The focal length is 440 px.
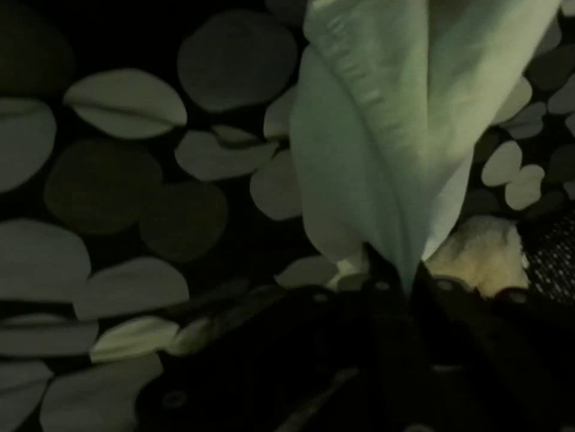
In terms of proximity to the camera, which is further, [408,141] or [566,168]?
[566,168]

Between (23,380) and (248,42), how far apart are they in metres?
0.372

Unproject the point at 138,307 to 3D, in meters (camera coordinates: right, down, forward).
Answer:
(-0.140, 0.086, 0.419)

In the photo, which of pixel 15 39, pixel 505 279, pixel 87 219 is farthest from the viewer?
pixel 505 279

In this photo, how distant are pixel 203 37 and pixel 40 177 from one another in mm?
153

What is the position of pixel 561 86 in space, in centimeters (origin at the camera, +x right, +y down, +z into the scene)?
(27.6, -13.1, 43.3)

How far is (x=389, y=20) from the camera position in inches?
5.51

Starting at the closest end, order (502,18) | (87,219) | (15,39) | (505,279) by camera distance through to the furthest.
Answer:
(502,18) < (15,39) < (87,219) < (505,279)

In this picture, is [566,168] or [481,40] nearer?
[481,40]

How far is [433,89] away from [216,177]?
0.836 feet

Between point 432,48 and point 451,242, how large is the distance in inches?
14.63

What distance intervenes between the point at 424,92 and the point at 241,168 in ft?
0.813

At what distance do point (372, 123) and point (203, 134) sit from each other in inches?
8.88

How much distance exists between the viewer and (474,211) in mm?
487

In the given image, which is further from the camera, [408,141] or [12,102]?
[12,102]

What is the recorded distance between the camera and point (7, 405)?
42.0 centimetres

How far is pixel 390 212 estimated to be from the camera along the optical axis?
13.9cm

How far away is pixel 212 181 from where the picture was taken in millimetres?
371

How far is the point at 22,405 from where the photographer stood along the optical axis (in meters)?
0.425

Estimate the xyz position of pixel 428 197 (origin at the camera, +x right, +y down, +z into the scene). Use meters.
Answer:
(0.043, -0.006, 0.134)

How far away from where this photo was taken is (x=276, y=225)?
42.2 centimetres

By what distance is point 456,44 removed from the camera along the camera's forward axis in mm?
137

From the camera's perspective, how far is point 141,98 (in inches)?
12.39
